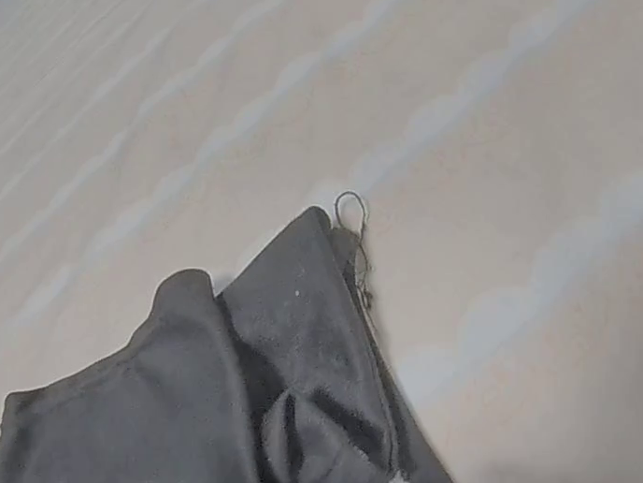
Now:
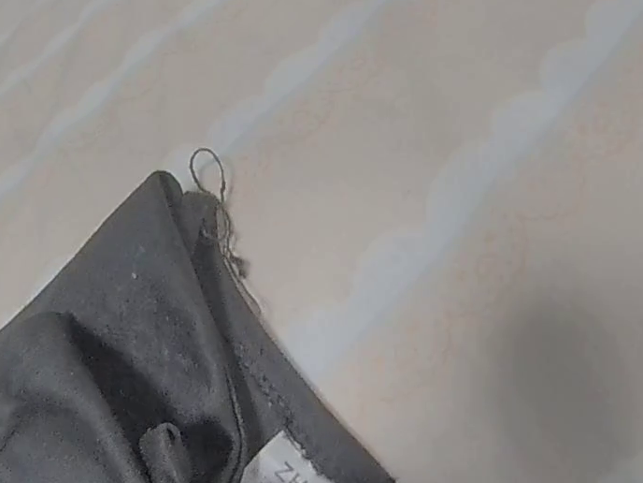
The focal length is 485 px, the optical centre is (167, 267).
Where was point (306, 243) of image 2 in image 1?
[425, 289]
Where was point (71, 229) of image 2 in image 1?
[226, 244]
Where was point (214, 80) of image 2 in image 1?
[360, 117]
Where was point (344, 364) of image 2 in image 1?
[441, 397]
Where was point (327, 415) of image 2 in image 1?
[421, 438]
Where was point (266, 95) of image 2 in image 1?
[406, 140]
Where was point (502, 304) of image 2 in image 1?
[578, 369]
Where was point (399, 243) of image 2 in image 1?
[503, 301]
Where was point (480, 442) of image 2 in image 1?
[536, 480]
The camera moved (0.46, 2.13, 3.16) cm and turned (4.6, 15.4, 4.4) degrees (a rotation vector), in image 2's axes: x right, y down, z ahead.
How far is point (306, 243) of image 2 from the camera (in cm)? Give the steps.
In image 1: (425, 289)
Lens distortion: too large to triangulate
Depth by eye ~ 13.3 cm
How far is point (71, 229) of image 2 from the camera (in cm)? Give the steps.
In image 1: (226, 244)
Lens distortion: small
Corrected for the turn = (226, 244) rotated by (-4.6, -15.4, -4.4) degrees = (94, 284)
Shift in y = 284 - 229 = 55 px
Pixels from centre = 284 - 267 = 17 px
Depth = (focal length * move down - pixels from centre * move ahead) / shift = (485 * 2.13 - 17 * 3.16) / 55 = (1033.05 - 53.72) / 55 = 979.33 / 55 = 17.8 cm
